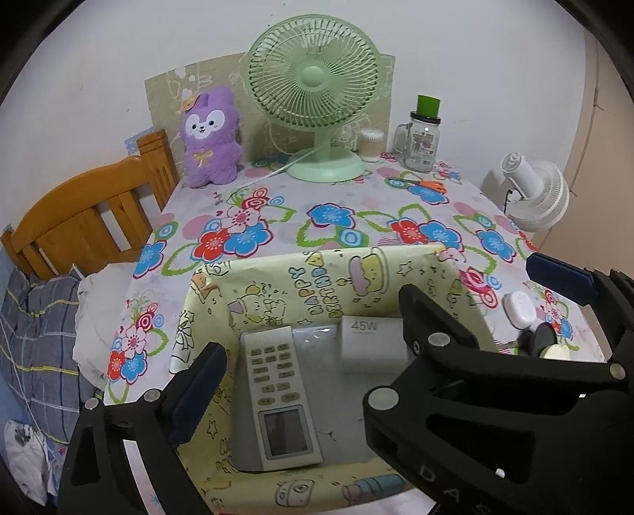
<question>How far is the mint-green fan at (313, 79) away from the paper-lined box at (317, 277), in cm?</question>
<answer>roughly 30.0 cm</answer>
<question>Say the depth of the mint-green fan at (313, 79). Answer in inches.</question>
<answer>roughly 10.5 in</answer>
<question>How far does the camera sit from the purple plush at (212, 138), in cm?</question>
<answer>roughly 39.6 cm</answer>
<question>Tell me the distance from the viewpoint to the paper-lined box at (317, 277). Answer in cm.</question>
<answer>roughly 18.2 cm</answer>
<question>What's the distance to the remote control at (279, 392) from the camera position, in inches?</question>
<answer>roughly 6.8 in</answer>
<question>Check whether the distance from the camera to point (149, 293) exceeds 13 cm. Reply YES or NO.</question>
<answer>YES</answer>
